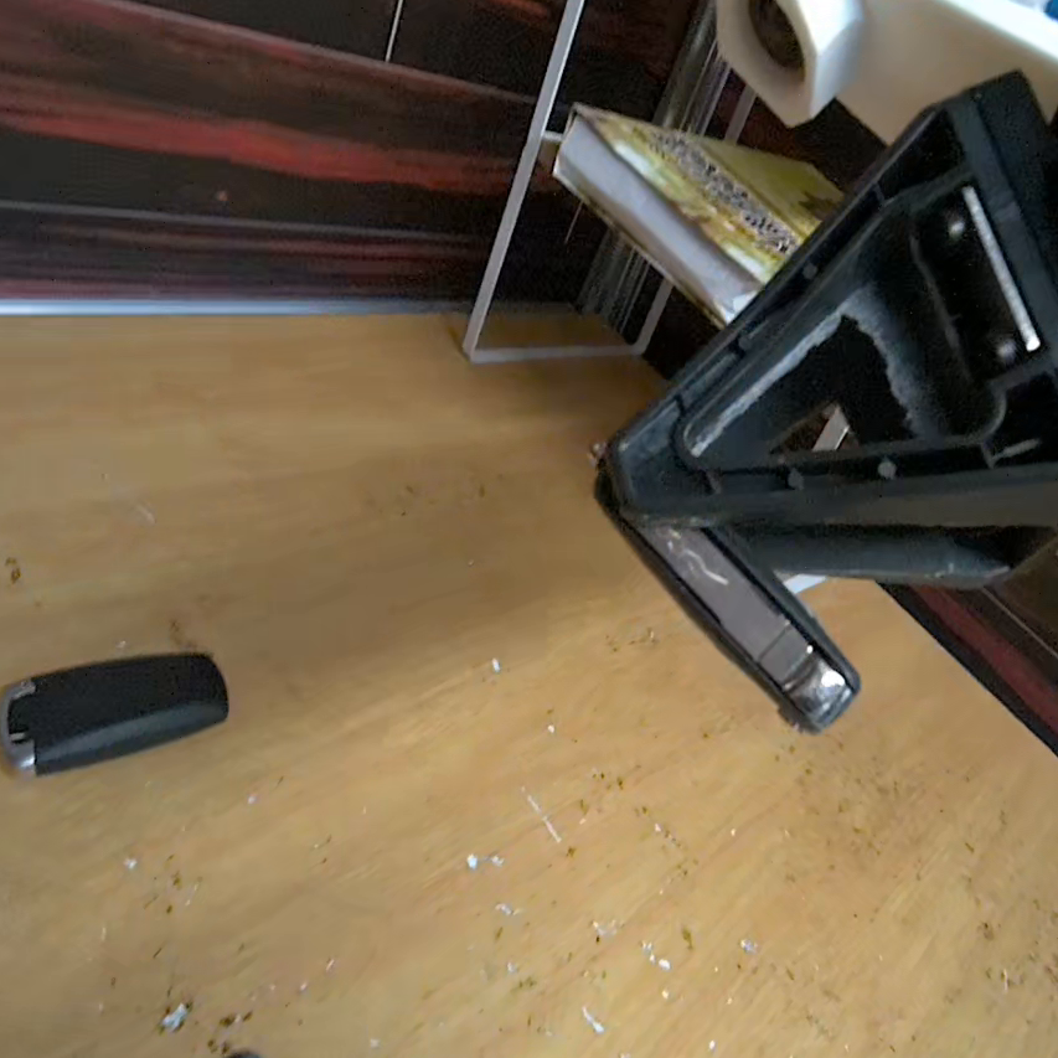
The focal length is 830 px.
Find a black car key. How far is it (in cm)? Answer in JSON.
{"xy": [109, 708], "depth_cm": 32.1}
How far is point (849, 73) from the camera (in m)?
0.175
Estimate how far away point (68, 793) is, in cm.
31.1
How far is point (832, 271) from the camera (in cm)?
14.4
